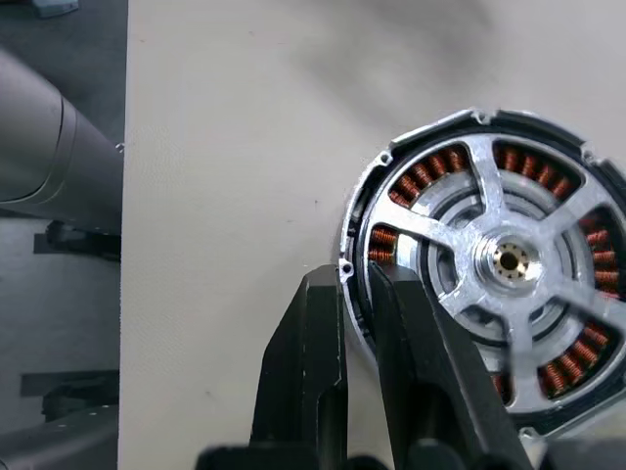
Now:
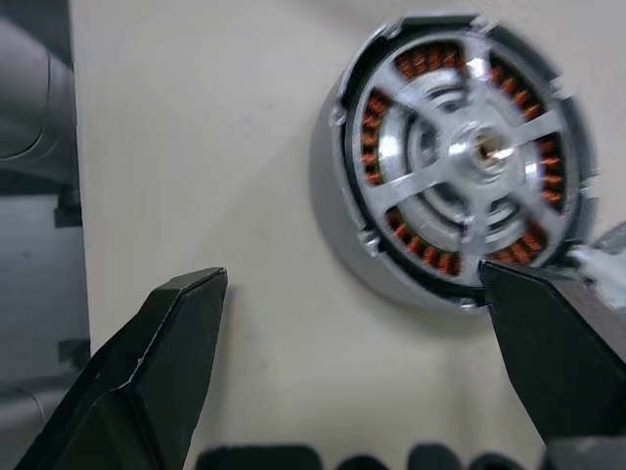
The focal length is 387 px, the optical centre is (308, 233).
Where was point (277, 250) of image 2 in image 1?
hidden
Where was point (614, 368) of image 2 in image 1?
on the gripper
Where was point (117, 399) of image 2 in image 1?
on the gripper
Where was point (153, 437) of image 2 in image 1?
on the gripper
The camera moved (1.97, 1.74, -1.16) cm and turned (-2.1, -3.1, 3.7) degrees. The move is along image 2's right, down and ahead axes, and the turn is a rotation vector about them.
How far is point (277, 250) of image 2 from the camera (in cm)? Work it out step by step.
In image 1: hidden, so can't triangulate
Depth ~ 11.4 cm
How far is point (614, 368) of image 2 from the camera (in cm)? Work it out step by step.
In image 1: it moves with the camera, so can't triangulate
Depth ~ 5.8 cm
